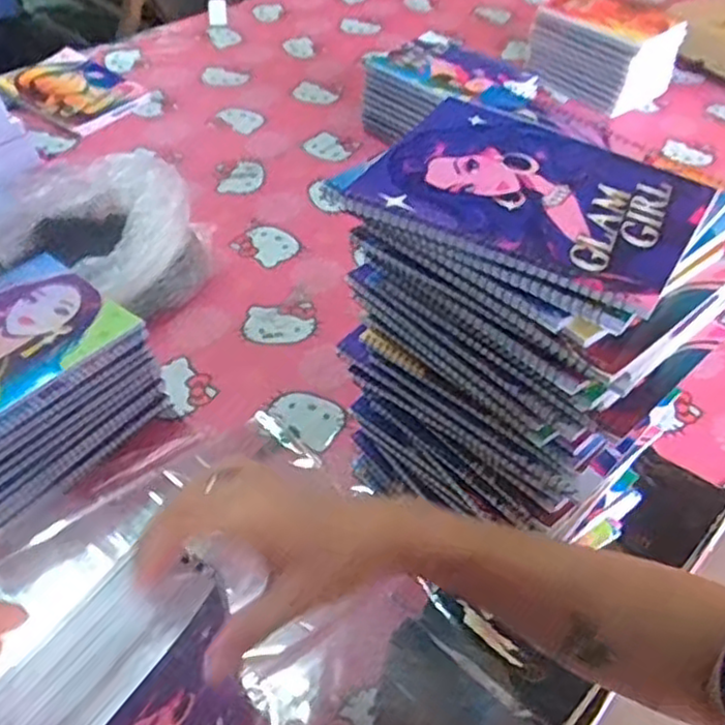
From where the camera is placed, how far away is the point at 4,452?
63.3 cm

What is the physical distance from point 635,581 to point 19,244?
782mm

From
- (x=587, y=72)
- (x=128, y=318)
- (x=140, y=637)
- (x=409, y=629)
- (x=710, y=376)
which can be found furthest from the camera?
(x=587, y=72)

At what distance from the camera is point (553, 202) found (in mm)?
457

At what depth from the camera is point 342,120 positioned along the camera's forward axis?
118.5cm

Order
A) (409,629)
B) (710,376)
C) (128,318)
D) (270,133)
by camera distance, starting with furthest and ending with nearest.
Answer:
(270,133) > (710,376) > (128,318) > (409,629)

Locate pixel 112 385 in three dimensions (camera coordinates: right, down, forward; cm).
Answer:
(-22.9, 2.1, 69.9)

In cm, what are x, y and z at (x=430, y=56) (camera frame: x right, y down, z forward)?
(10.2, -45.4, 111.1)

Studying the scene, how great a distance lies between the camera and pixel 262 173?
1078 mm

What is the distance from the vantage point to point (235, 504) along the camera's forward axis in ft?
1.37

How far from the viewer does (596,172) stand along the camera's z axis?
49.2 cm

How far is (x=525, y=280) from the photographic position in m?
0.42

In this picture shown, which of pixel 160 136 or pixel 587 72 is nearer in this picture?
pixel 160 136

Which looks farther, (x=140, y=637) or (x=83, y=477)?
(x=83, y=477)

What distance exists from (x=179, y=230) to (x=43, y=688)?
59.1cm

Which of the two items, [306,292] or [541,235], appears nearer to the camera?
[541,235]

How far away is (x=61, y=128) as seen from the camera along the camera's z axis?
3.733 ft

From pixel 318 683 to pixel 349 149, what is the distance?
80.8cm

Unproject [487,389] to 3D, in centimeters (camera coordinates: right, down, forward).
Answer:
(8.5, 1.8, 50.9)

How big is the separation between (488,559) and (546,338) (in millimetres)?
130

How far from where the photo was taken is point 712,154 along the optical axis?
1231 millimetres

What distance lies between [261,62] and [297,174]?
1.199ft

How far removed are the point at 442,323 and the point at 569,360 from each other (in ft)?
0.37
